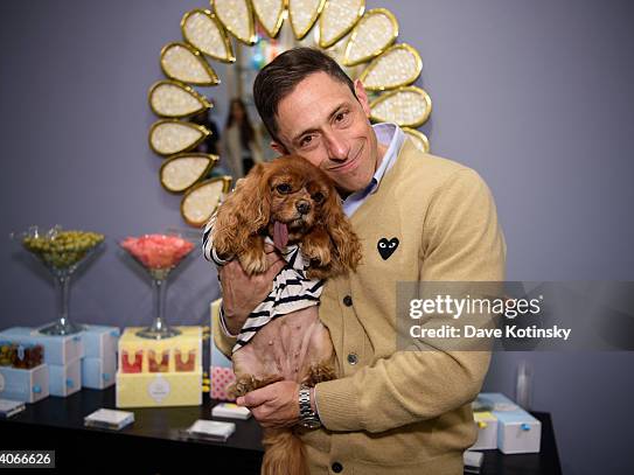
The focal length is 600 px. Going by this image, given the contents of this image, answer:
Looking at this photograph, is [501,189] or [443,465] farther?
[501,189]

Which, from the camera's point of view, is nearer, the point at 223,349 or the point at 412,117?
the point at 223,349

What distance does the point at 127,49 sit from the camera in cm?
318

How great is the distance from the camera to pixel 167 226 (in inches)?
126

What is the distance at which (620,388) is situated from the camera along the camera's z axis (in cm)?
272

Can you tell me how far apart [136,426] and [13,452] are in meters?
0.56

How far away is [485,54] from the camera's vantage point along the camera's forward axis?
106 inches

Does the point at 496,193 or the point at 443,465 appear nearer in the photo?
the point at 443,465

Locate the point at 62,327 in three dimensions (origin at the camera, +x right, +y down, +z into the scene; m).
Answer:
(-1.25, 0.44, 2.98)

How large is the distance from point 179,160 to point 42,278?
112 centimetres

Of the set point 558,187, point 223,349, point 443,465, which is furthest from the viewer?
point 558,187

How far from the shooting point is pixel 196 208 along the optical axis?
307 cm

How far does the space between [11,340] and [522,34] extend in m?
2.77

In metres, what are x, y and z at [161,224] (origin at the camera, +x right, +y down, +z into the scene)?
(-0.82, -0.07, 3.20)

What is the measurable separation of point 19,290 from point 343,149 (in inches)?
105

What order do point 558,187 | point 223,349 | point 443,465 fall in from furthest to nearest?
point 558,187 → point 223,349 → point 443,465

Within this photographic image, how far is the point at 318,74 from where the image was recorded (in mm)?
1593

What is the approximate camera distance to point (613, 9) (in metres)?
2.55

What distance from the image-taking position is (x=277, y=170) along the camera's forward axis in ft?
5.49

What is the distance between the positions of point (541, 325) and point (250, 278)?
1566 millimetres

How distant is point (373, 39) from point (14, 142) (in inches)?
83.8

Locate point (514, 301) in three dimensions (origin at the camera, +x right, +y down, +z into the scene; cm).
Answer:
(83, 27, 249)

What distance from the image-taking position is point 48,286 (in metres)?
3.44
